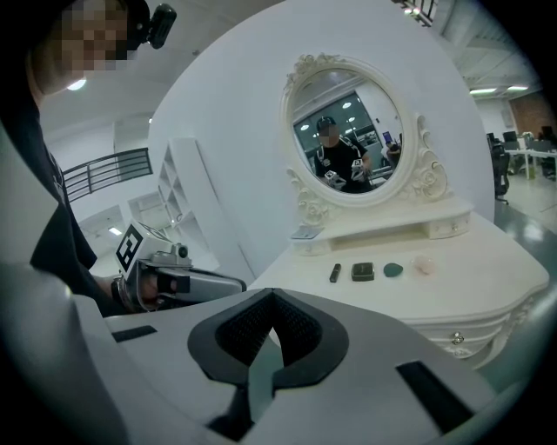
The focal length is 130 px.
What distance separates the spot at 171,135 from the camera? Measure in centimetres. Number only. 118.6
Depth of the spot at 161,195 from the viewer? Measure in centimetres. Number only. 130.5
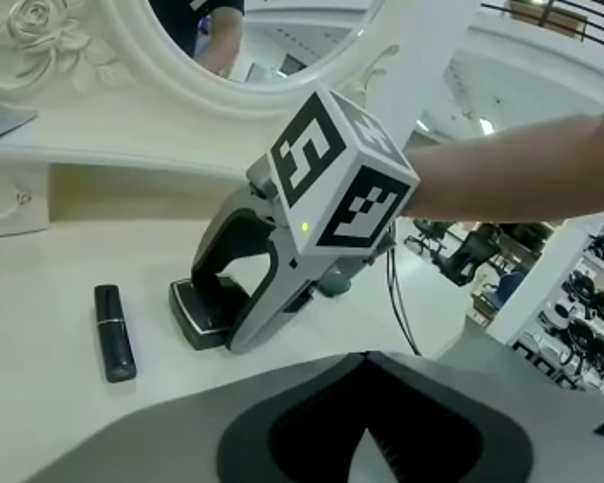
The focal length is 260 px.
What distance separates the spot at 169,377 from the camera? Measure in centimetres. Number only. 17.2
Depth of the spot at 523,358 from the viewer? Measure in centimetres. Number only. 184.8
